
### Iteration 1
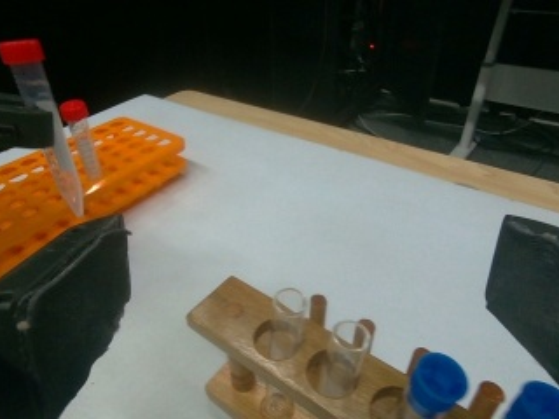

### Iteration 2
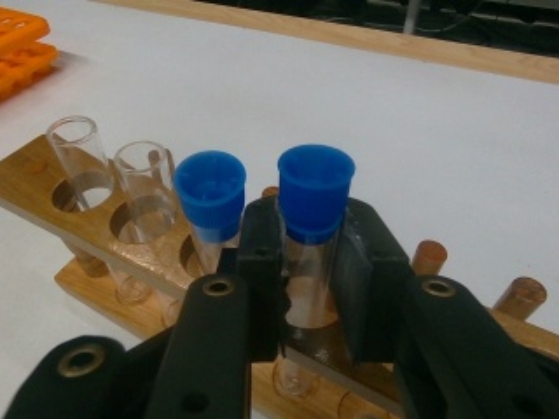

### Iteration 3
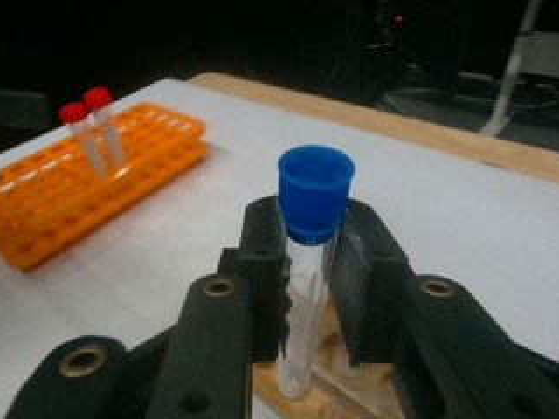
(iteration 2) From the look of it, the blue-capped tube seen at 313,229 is 76 mm from the camera.
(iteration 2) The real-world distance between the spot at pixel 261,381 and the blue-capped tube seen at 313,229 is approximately 108 mm.
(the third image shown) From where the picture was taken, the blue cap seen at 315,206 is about 71 mm away.
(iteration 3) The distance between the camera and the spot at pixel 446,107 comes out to 1829 mm.
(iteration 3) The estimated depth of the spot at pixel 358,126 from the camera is 537 mm.
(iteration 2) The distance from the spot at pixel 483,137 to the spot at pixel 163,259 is 262 mm.
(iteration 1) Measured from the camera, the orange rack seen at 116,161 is 394 mm away.
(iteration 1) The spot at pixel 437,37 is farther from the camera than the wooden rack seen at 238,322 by 1311 mm.
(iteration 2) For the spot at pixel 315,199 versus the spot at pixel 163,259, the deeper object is the spot at pixel 163,259.
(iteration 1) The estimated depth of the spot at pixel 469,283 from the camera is 313 mm.
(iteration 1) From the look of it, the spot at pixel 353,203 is 405 mm from the camera.
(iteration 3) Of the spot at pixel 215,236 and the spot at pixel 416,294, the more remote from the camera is the spot at pixel 215,236.
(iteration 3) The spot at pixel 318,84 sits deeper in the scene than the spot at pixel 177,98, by 1077 mm.
